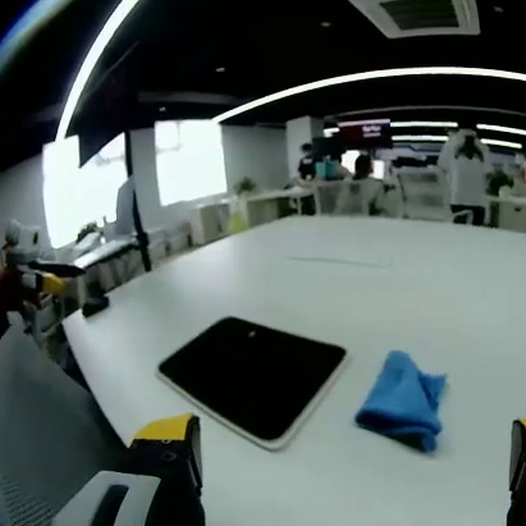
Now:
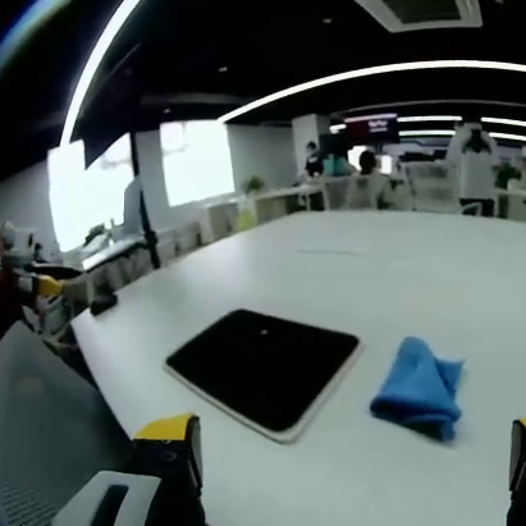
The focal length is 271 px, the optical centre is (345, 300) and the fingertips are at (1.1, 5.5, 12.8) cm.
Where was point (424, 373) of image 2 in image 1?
[408, 387]
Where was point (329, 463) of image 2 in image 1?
[317, 471]
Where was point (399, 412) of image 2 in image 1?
[383, 424]
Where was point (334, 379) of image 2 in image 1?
[322, 390]
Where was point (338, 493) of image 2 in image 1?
[326, 499]
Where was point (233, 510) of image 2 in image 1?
[229, 517]
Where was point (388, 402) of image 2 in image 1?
[372, 414]
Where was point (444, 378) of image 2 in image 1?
[427, 391]
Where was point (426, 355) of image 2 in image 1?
[411, 368]
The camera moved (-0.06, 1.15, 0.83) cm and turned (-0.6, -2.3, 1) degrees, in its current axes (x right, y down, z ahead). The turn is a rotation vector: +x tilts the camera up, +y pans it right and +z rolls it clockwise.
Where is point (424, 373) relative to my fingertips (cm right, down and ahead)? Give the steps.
Match in image 1: (408, 387)
Lens distortion: small
With the camera's turn undone = (408, 387) rotated by (0.6, 2.3, -1) degrees = (421, 384)
Shift in y = 384 − 373 = 11 px
Pixels from centre = 384 − 300 = 84 px
Depth = (focal length × move down − pixels from centre × move ahead) ÷ shift = (271 × 1.15 − 84 × 0.83) ÷ 11 = (311.65 − 69.72) ÷ 11 = 241.93 ÷ 11 = 22.0 cm
Right of the camera ≈ 6.8 cm
Down from the camera ≈ 6.3 cm
Offset = (right, down, depth) − fingertips = (6.8, 6.3, 22.0) − (1.1, 5.5, 12.8) = (5.7, 0.8, 9.2) cm
Between the fingers? no
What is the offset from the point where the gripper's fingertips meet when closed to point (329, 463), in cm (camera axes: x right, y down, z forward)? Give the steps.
Match in image 1: (317, 471)
Lens distortion: too large to triangulate
Estimated depth ≈ 18.6 cm
Right of the camera ≈ -1.3 cm
Down from the camera ≈ 12.9 cm
Offset = (right, down, depth) − fingertips = (-1.3, 12.9, 18.6) − (1.1, 5.5, 12.8) = (-2.4, 7.4, 5.8) cm
Between the fingers? no
